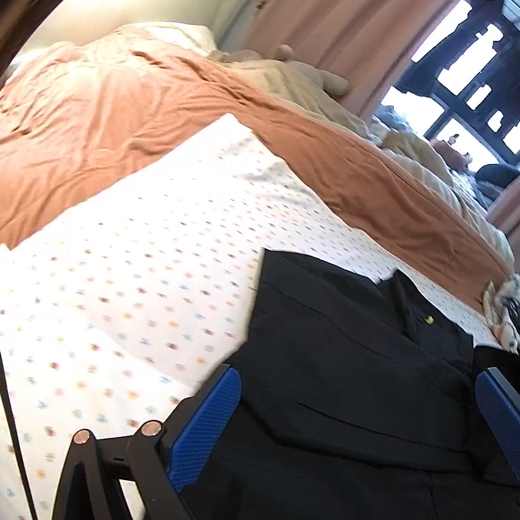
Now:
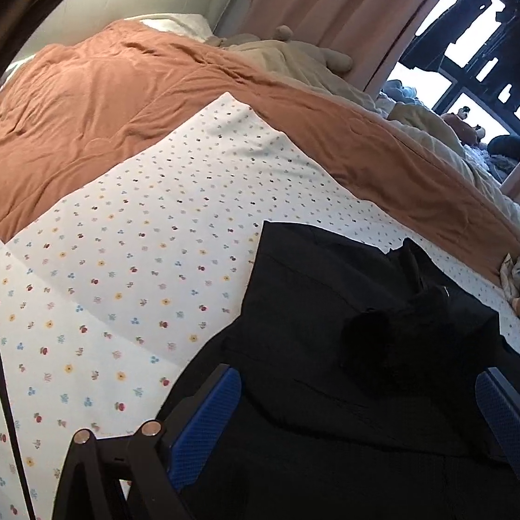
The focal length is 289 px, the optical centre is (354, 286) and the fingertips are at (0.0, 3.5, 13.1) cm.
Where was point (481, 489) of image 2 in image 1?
[464, 501]
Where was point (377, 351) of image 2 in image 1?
[367, 375]
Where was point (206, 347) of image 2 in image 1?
[212, 369]
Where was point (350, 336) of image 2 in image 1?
[342, 360]
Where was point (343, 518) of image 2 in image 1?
out of view
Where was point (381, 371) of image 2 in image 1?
[373, 391]
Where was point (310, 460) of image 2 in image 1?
[306, 471]
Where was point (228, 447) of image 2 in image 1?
[226, 458]
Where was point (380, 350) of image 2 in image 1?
[370, 374]
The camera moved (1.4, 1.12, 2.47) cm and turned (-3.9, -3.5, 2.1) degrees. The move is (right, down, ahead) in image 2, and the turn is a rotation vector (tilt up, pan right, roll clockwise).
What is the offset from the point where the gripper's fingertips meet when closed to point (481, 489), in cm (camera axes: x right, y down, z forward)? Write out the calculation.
Match in image 1: (464, 501)
Lens distortion: too large to triangulate
Depth ≈ 23.4 cm
Right of the camera ≈ 13.9 cm
Down from the camera ≈ 22.1 cm
From the fingertips = (right, down, depth) - fingertips = (13.9, 22.1, 23.4) - (0.0, 3.5, 13.1) = (13.9, 18.6, 10.3) cm
Would the fingertips close on that exact spot? no
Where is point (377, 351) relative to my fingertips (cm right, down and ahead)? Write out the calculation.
Match in image 1: (367, 375)
Lens distortion: too large to triangulate
Depth ≈ 26.9 cm
Right of the camera ≈ 2.2 cm
Down from the camera ≈ 6.2 cm
From the fingertips = (right, down, depth) - fingertips = (2.2, 6.2, 26.9) - (0.0, 3.5, 13.1) = (2.2, 2.7, 13.8) cm
Would the fingertips close on that exact spot? no
